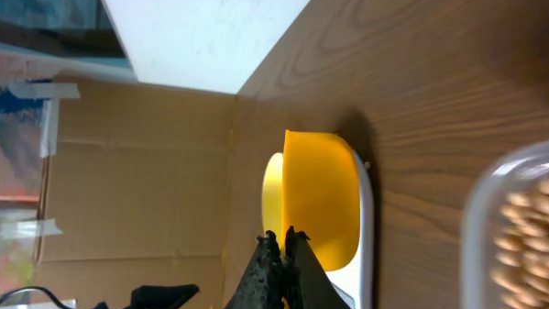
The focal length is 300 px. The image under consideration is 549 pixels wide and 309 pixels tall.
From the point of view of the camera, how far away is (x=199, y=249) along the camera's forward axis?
106.2cm

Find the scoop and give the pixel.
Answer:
[318, 208]

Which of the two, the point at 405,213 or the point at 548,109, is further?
the point at 405,213

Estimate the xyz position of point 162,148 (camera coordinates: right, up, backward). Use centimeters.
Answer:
(-39.3, 2.3, -104.3)

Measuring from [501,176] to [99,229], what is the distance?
1106 mm

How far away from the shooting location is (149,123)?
1034 millimetres

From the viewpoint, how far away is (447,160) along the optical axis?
22.8 cm

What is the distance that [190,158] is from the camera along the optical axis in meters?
1.07

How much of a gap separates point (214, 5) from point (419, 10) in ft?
1.30

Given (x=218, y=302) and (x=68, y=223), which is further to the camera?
(x=218, y=302)

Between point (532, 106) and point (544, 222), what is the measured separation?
0.322ft

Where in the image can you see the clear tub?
(525, 227)

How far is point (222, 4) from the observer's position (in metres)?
0.54

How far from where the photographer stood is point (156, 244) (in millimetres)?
1020

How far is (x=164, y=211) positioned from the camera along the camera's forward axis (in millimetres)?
1033

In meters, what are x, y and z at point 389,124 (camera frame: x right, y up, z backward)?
(0.114, 0.030, -0.295)

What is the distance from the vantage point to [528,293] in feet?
0.37

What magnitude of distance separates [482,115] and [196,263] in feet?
3.41

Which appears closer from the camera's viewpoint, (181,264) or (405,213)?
(405,213)
